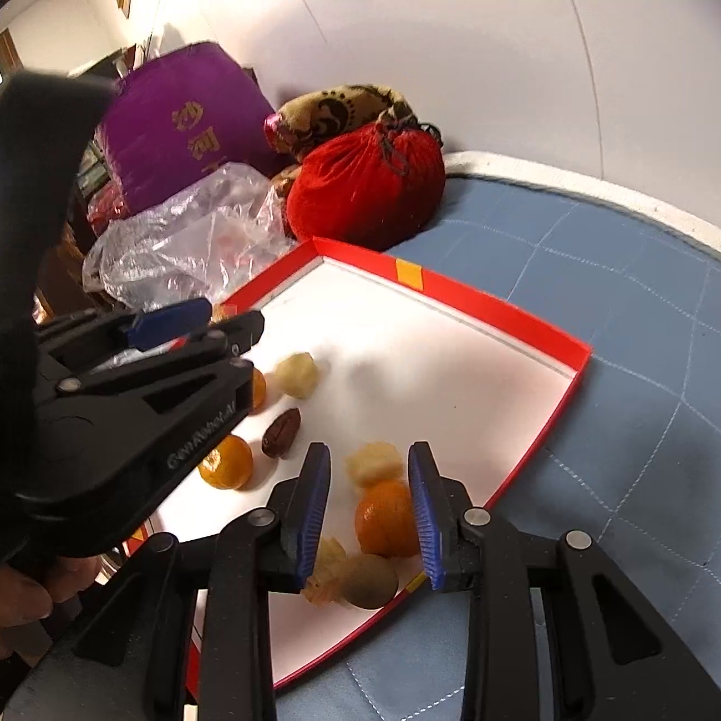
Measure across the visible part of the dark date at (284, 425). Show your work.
Physical span ≈ 3.2 cm
Endpoints: (269, 457), (293, 408)
Apparent span = √((293 − 269)² + (457 − 408)²) = 55 px
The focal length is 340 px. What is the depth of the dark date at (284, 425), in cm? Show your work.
Distance = focal length × physical span ÷ apparent span = 340 × 3.2 ÷ 55 = 19.8 cm
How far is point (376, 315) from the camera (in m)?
0.251
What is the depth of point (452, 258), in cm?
26.6
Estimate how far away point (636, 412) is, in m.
0.140
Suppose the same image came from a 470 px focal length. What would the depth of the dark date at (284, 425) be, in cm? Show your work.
Distance = focal length × physical span ÷ apparent span = 470 × 3.2 ÷ 55 = 27.3 cm
